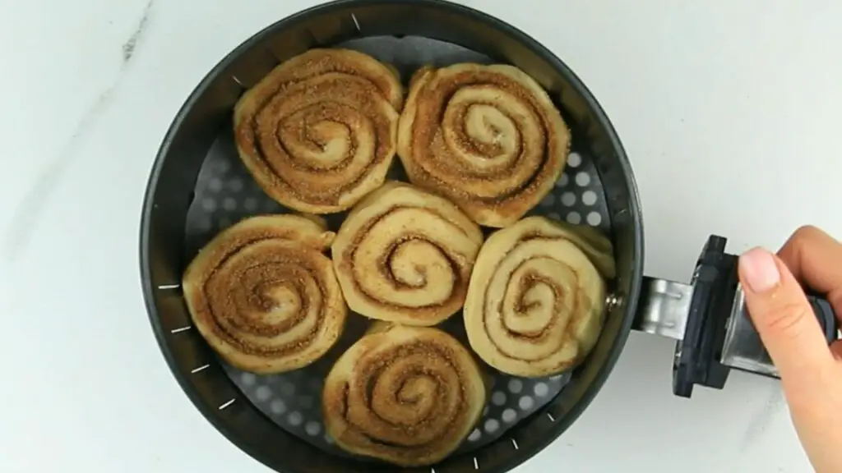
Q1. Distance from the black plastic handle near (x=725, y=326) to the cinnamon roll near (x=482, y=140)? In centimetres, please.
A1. 14.0

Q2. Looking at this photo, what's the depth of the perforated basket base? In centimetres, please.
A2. 62.7

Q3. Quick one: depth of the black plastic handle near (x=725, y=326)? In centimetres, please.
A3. 53.1

